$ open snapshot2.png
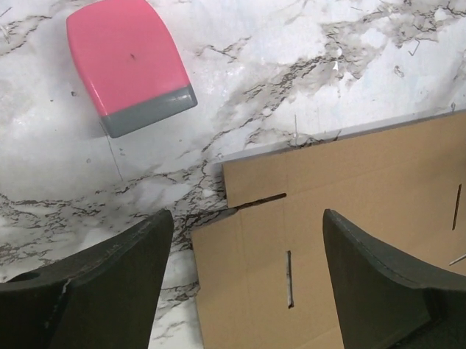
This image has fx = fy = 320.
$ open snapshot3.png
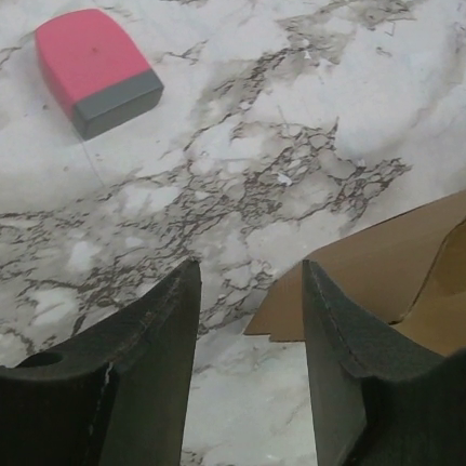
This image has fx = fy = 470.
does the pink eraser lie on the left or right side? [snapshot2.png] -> left
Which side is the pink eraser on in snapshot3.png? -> left
